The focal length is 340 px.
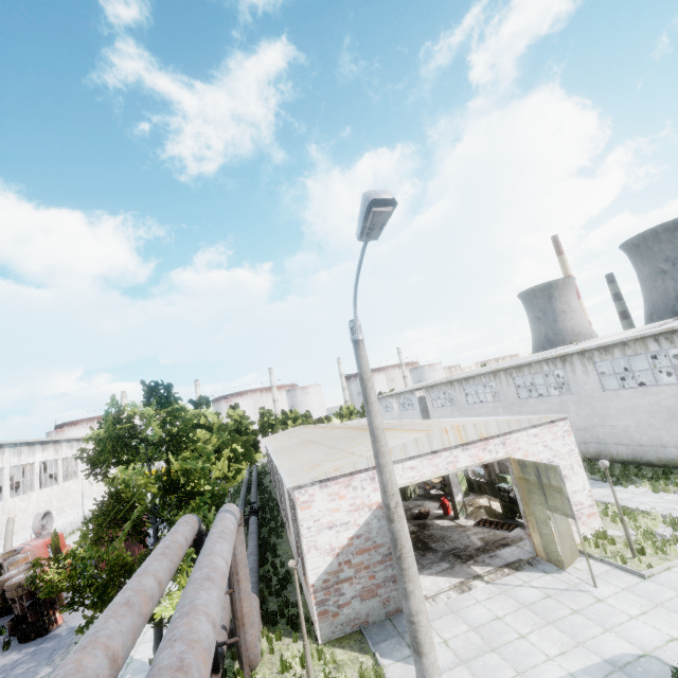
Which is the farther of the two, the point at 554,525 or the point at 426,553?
the point at 426,553

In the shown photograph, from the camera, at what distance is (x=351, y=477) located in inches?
497

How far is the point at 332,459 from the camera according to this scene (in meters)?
14.6

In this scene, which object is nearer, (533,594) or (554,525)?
(533,594)

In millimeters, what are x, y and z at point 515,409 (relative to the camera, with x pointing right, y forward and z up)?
(16479, 31672, -6582)

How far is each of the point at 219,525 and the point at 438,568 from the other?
36.5 ft

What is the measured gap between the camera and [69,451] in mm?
37812

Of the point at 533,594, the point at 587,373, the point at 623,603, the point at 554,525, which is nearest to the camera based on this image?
the point at 623,603

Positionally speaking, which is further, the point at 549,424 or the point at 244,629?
the point at 549,424

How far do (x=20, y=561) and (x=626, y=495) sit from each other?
3193cm

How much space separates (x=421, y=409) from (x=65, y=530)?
4405cm

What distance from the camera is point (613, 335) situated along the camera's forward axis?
89.8 ft

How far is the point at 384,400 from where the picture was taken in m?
63.0

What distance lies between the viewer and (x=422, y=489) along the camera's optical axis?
85.3 ft

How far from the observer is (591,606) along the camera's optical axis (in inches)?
409

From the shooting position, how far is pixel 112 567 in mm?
8914

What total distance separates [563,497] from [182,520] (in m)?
12.1

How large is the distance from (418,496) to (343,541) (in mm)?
14287

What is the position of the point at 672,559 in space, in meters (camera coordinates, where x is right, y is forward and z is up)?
(11.62, 11.83, -7.71)

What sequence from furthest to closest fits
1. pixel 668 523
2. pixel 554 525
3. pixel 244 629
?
pixel 668 523 → pixel 554 525 → pixel 244 629

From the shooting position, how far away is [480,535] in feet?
53.8

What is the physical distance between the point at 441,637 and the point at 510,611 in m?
2.44

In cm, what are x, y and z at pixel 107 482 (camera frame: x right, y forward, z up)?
(-649, 950, -402)
